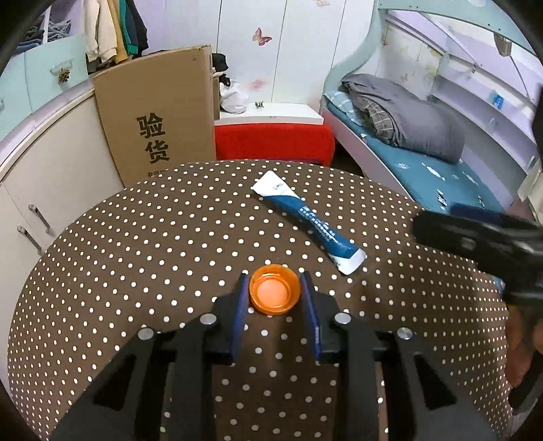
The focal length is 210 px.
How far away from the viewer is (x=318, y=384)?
90mm

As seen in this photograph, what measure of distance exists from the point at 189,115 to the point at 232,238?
70.4 centimetres

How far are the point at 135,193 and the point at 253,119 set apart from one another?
109.1 centimetres

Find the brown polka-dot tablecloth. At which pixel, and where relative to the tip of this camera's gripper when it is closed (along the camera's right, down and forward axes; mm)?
[136,254], offset (-103, -13, 0)

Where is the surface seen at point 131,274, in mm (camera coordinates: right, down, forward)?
(-101, 34, 120)

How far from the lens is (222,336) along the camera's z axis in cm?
6.9

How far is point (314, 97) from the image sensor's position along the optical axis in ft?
4.298

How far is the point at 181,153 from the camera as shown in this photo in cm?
75.4

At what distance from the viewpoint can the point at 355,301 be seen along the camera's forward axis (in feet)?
0.412

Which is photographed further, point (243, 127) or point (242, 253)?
point (243, 127)

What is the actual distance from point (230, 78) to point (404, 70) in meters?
1.415

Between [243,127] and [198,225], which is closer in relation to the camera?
[198,225]

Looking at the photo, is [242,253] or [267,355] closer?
[267,355]

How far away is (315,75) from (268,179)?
1.463 m

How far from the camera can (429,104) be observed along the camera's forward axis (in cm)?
93.1

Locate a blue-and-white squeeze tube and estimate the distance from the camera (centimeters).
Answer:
(310,218), 15.0 centimeters

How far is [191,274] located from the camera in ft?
0.421

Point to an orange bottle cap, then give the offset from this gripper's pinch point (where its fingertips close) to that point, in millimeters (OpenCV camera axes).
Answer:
[275, 293], offset (1, 5, -13)

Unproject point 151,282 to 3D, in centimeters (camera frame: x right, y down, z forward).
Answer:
(-8.2, 3.8, 11.9)

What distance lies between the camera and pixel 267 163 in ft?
0.701
